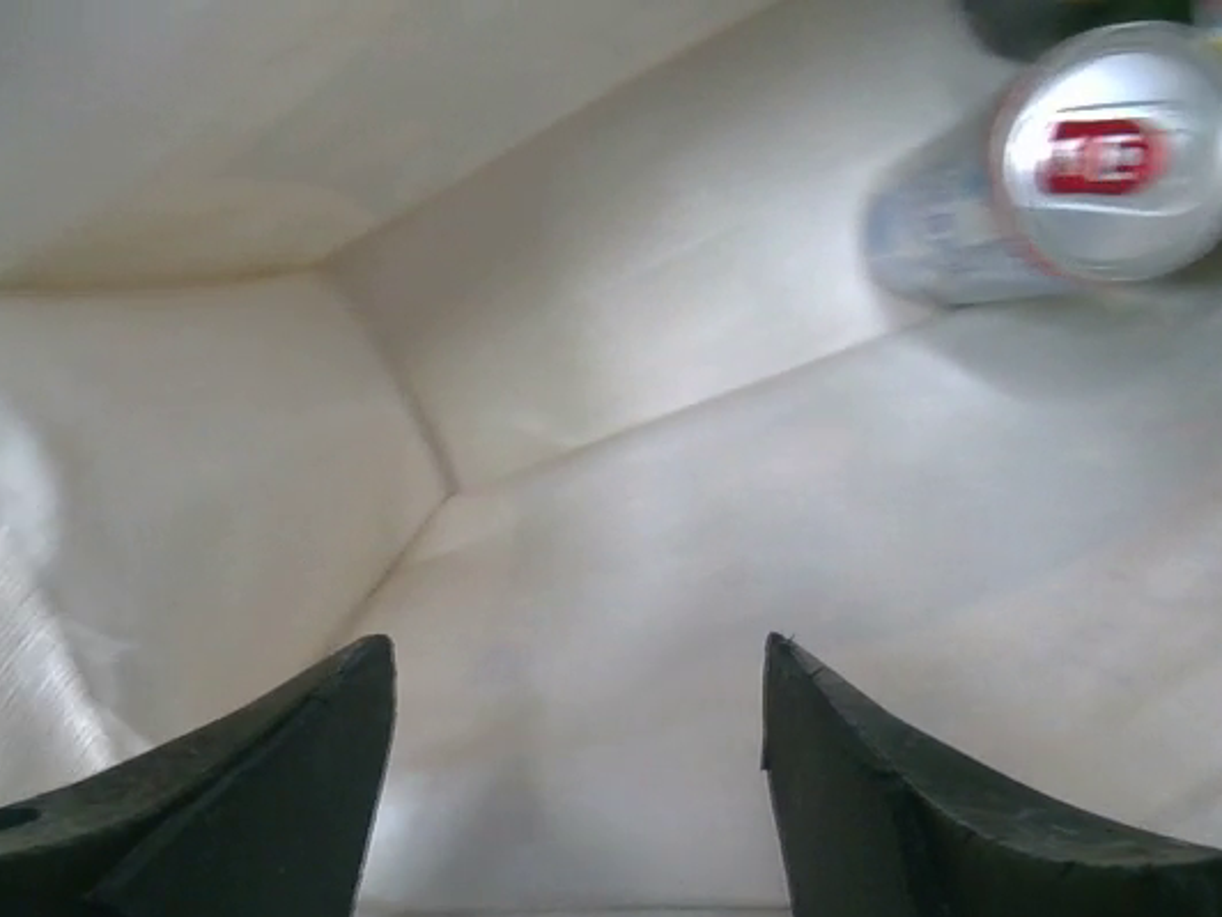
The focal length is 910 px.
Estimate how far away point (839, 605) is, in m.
0.214
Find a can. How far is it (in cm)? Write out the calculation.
Position in the image: (1110, 166)
Opposite edges: (1000, 97), (1135, 280)
Span in pixels = sqrt((1135 - 1000)^2 + (280 - 97)^2) = 227 px
Actual span ≈ 5.0 cm
Depth = focal length * actual span / span in pixels = 910 * 5.0 / 227 = 20.0 cm
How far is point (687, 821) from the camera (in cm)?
15.1
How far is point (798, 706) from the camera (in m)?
0.121
